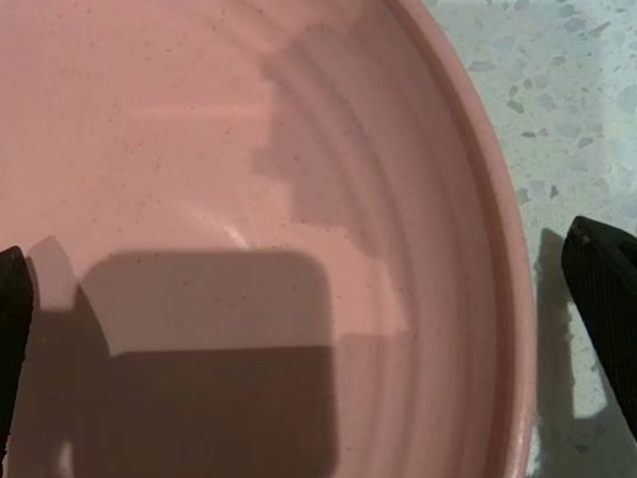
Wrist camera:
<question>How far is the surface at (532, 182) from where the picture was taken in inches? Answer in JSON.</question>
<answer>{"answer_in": 5.4}</answer>
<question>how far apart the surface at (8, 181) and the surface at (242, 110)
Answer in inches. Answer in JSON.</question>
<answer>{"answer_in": 1.9}</answer>
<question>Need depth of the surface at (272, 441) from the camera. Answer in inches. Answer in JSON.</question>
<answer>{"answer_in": 4.7}</answer>
